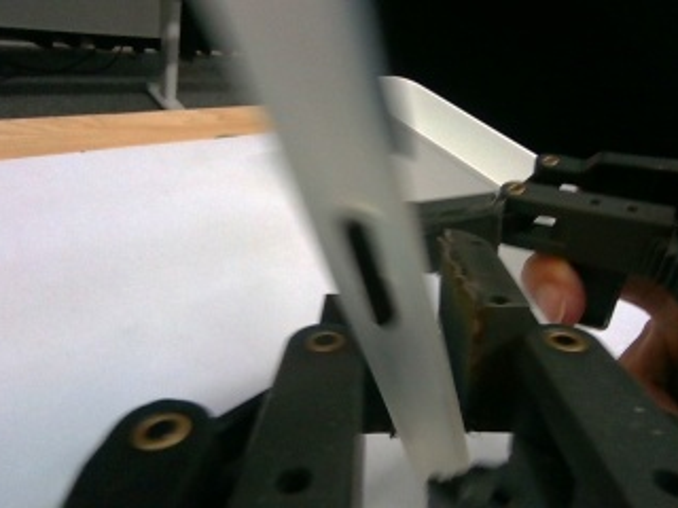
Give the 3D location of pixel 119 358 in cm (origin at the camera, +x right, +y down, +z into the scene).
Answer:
(-11.3, 5.4, 24.6)

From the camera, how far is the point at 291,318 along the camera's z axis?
11.73 inches

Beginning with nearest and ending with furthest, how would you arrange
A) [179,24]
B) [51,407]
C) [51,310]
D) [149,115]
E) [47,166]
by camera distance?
[51,407] → [51,310] → [47,166] → [149,115] → [179,24]

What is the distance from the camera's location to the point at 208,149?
0.433 m

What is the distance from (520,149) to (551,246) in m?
0.275

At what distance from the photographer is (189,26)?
7.047 ft

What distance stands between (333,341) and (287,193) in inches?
13.36

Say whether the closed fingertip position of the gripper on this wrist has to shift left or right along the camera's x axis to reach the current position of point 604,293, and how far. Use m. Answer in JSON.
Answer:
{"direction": "right", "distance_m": 0.068}

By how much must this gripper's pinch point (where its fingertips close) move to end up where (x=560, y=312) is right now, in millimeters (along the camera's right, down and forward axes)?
(52, 11, 29)

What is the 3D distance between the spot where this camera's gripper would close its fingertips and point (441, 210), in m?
0.036

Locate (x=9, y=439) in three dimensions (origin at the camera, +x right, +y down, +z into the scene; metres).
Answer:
(-0.139, 0.079, 0.205)

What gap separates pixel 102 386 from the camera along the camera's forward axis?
9.16 inches

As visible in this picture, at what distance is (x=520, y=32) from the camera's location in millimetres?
976

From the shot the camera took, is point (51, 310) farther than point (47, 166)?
No

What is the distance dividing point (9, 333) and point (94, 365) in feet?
0.149

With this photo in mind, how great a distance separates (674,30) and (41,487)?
1.066 m

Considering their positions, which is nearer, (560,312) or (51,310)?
(560,312)

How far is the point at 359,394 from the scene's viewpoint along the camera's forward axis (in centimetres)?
6.4

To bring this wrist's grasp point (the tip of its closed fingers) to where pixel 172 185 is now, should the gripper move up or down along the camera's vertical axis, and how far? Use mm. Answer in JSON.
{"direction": "up", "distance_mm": 62}

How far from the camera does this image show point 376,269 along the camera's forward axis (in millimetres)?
64

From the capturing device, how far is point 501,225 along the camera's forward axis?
141 millimetres

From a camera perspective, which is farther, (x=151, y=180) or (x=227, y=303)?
(x=151, y=180)

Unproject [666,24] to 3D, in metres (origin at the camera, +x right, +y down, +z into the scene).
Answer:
(0.599, -0.422, 0.791)

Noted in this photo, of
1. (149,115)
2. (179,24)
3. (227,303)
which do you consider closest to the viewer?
(227,303)

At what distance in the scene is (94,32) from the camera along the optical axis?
1.537m

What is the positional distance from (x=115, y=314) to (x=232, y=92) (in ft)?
6.573

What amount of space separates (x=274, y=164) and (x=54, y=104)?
155.1 cm
